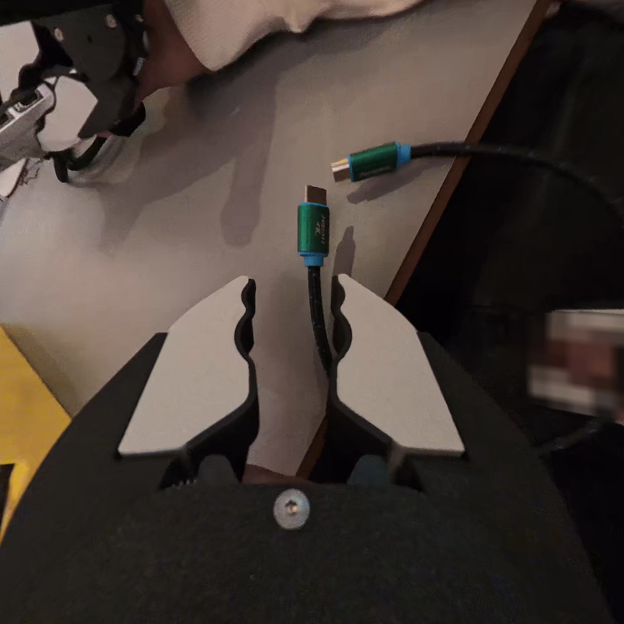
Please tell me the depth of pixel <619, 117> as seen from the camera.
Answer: Pixel <619, 117> sits 0.192 m from the camera.
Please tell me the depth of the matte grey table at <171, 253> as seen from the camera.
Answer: The matte grey table at <171, 253> sits 0.247 m from the camera.
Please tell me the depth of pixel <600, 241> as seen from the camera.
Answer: Pixel <600, 241> sits 0.189 m from the camera.
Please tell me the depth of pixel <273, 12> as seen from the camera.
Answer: Pixel <273, 12> sits 0.196 m from the camera.
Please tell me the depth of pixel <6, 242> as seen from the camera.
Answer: Pixel <6, 242> sits 0.394 m from the camera.
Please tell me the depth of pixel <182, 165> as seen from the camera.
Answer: Pixel <182, 165> sits 0.257 m from the camera.
